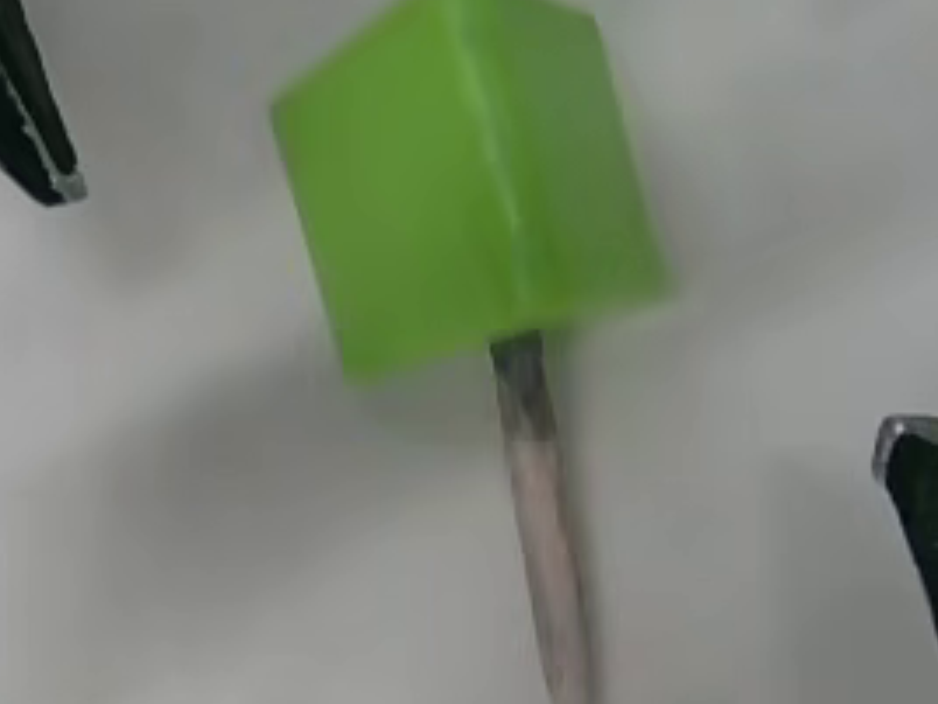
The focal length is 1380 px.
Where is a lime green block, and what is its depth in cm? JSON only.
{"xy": [463, 173], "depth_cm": 11.9}
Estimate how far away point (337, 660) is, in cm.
13.0
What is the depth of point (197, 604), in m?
0.131
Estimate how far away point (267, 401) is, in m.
0.133
